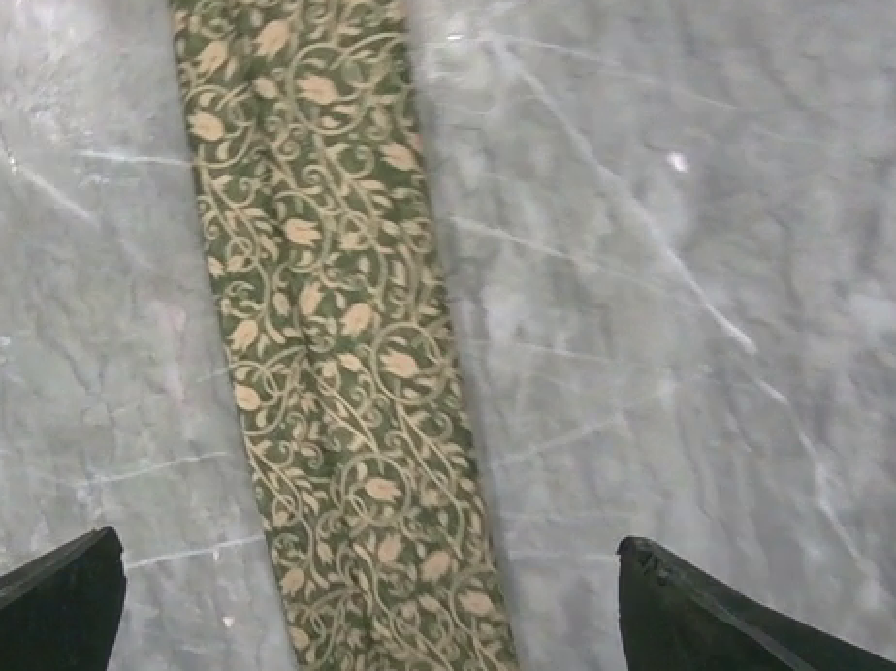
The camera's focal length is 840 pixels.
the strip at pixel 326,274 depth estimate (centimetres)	19
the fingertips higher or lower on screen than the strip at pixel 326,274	lower
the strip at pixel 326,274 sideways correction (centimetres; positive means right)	-1
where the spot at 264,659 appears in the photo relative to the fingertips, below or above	below
